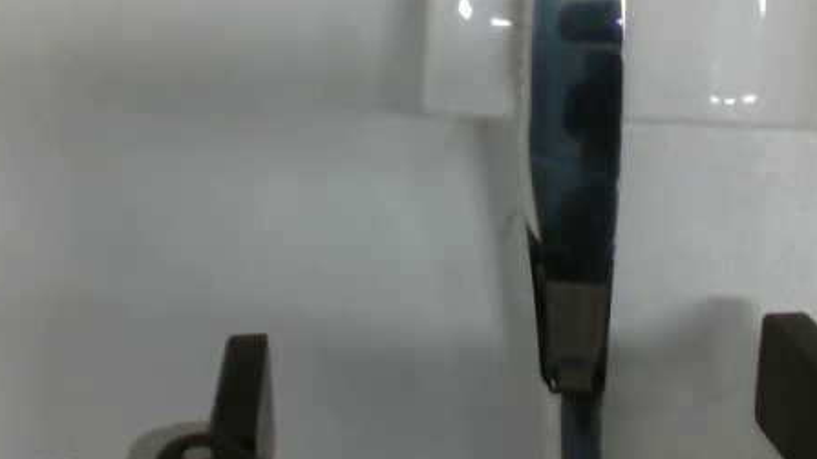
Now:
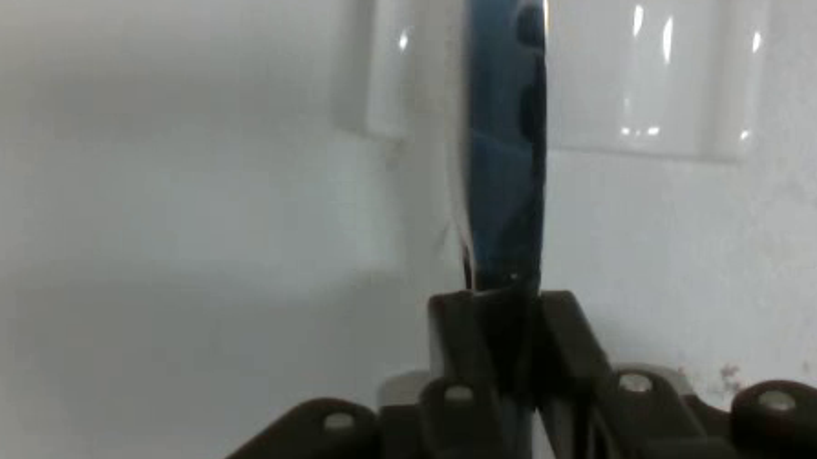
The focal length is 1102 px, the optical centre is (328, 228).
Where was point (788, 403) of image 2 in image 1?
out of view
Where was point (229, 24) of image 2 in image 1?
[273, 1]
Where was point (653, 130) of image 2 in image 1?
[748, 98]
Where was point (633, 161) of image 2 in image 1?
[721, 133]
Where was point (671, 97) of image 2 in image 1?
[767, 61]
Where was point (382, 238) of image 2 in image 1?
[446, 226]
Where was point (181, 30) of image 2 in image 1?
[223, 9]
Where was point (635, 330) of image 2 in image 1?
[727, 317]
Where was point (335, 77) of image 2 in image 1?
[389, 54]
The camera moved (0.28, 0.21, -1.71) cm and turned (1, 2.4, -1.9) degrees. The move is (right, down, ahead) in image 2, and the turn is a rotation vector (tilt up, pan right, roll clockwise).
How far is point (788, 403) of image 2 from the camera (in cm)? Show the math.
Same point in image 1: out of view, so can't triangulate
Depth: about 14.6 cm
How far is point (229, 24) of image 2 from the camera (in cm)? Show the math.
Same point in image 1: (273, 1)
Lens distortion: small
With the camera's turn undone = (273, 1) rotated by (-1, -2.4, 1.9) degrees = (234, 18)
Shift in y = 18 - 24 = -6 px, too small to triangulate
Depth: about 24.7 cm
